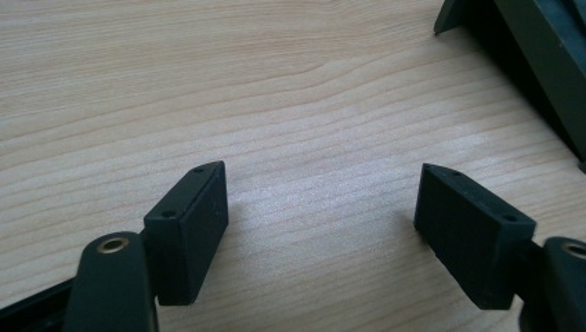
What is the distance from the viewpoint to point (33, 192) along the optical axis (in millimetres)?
112

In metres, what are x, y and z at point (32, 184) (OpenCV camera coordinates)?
(-0.099, 0.007, 0.114)

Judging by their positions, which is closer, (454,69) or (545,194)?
(545,194)

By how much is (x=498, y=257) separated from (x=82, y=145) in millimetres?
146

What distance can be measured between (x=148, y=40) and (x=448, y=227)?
15.9 cm

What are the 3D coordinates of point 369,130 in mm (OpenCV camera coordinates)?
(33, -15, 128)

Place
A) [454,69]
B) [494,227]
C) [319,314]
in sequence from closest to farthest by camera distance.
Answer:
[494,227]
[319,314]
[454,69]

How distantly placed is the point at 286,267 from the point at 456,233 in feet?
0.17

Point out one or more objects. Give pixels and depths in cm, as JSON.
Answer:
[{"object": "basket", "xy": [546, 62], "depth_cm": 11.6}]

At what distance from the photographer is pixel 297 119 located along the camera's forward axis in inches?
5.14

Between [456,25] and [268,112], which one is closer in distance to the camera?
[268,112]

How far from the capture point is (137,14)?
163 millimetres

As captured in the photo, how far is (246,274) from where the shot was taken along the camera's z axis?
3.92 inches

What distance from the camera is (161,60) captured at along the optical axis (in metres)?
0.15

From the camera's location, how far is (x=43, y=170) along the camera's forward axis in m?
0.12

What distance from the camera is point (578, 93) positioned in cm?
11.1

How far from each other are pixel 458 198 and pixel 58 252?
4.97 inches

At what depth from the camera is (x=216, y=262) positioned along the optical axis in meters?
0.10
